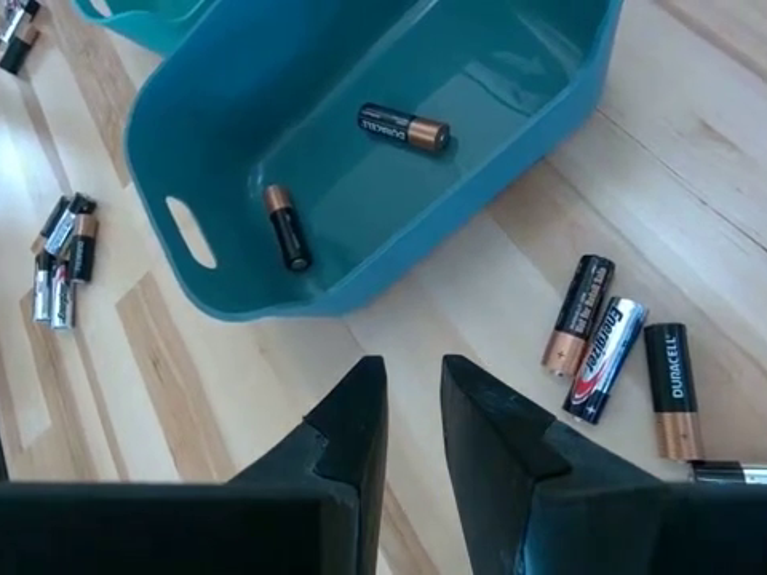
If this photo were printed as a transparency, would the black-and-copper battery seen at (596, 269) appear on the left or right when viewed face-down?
left

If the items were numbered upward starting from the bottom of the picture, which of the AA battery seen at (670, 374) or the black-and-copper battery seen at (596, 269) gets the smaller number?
the AA battery

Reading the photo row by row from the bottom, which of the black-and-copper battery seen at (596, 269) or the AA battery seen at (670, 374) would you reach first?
the AA battery

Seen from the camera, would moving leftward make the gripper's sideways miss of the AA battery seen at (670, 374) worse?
yes

